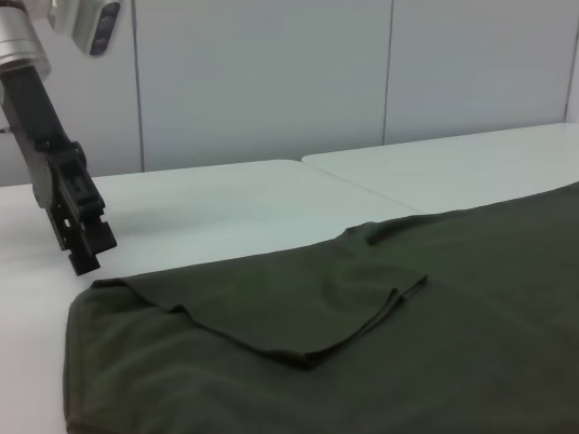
Please give distance of point (106, 66) from point (330, 131). I need it in cm. Answer: The distance is about 34.8 cm.
Compute the norm of the vector from point (67, 64) to point (286, 280). I need it in cm. Answer: That's roughly 48.4 cm.
Estimate the true distance between point (454, 236) and point (428, 113). I need it in cm. Answer: That's roughly 49.4 cm.
Which is the more distant of point (106, 66) and point (428, 113)? Answer: I'd go with point (428, 113).
